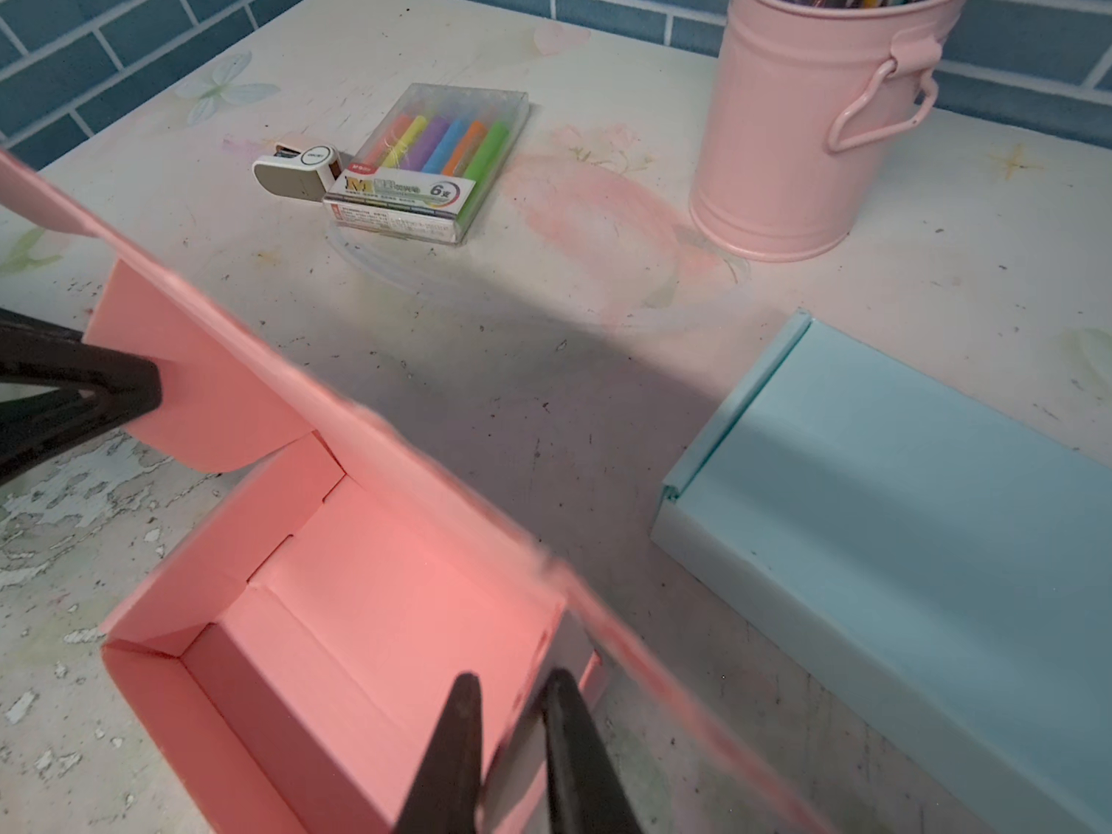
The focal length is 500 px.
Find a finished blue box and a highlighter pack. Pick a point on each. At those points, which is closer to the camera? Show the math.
Finished blue box: pixel (969, 577), depth: about 15.8 cm
Highlighter pack: pixel (413, 186), depth: about 33.4 cm
Comparison: 15.8 < 33.4
Answer: finished blue box
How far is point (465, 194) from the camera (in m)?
0.324
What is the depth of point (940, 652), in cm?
15.0
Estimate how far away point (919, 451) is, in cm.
18.0
